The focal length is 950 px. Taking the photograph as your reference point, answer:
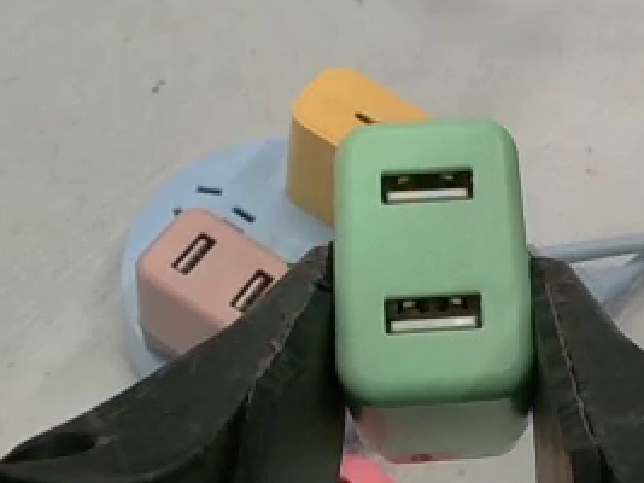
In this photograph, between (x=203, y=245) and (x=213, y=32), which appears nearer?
(x=203, y=245)

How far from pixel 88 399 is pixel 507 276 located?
211mm

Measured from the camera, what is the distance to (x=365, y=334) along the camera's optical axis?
12.1cm

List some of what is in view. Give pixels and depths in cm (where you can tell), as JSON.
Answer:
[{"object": "round light-blue power strip", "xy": [244, 179], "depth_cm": 31.7}, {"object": "green plug", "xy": [425, 264], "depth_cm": 12.3}, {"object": "orange plug", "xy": [346, 124]}, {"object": "pink plug", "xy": [208, 283], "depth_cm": 24.5}]

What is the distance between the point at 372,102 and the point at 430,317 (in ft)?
0.56

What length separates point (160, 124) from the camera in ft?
1.19

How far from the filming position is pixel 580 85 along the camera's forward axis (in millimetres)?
394

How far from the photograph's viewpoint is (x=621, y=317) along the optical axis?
0.34 m

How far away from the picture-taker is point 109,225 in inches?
13.29

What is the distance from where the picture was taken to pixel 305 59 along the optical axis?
38.6 centimetres

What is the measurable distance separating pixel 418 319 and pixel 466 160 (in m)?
0.02

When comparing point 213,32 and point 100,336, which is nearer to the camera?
point 100,336

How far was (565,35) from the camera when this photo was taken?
1.346ft

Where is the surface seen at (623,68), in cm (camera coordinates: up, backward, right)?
(7.6, -40.3, 13.3)

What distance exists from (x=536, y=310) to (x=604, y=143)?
0.905 ft

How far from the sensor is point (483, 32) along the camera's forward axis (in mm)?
406

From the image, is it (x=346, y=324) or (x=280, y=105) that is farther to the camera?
(x=280, y=105)

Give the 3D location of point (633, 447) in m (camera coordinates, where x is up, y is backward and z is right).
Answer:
(-0.016, -0.073, 0.024)
